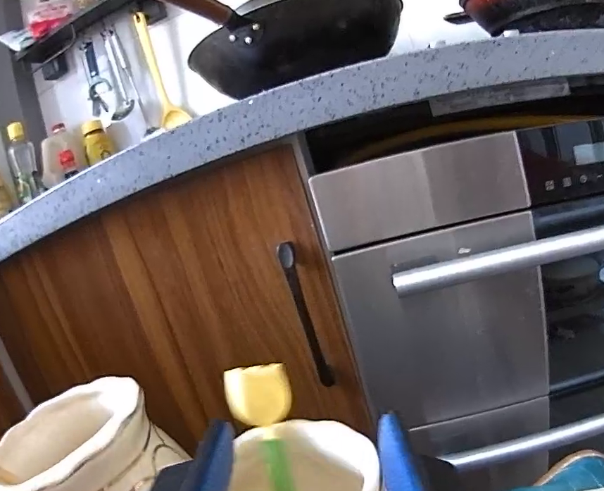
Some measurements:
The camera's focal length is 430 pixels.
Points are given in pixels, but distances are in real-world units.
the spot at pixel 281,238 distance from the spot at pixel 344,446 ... 27.7 cm
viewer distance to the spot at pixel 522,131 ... 35.7 cm
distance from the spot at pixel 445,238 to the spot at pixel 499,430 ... 23.2 cm
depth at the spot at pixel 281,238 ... 40.8 cm
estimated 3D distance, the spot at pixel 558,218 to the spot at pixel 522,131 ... 9.0 cm
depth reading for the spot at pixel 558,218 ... 36.6 cm
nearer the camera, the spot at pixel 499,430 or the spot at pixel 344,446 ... The spot at pixel 344,446
